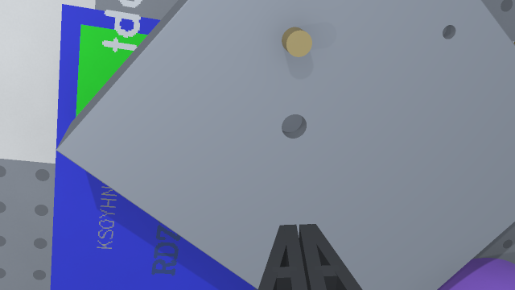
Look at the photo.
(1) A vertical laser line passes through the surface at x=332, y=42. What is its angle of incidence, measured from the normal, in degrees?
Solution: 0 deg
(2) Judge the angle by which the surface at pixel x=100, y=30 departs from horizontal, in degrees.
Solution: 0 deg
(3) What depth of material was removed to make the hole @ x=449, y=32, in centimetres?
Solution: 0.7 centimetres
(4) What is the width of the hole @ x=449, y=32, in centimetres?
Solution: 0.6 centimetres
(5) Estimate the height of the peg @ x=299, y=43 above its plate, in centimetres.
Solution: 0.8 centimetres
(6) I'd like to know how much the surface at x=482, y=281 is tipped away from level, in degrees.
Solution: 83 deg
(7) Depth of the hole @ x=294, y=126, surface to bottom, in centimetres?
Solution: 0.8 centimetres
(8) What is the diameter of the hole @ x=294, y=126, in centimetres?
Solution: 1.1 centimetres
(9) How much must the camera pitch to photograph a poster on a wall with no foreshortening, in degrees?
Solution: 66 deg
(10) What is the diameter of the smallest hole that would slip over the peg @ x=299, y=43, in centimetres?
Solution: 1.0 centimetres
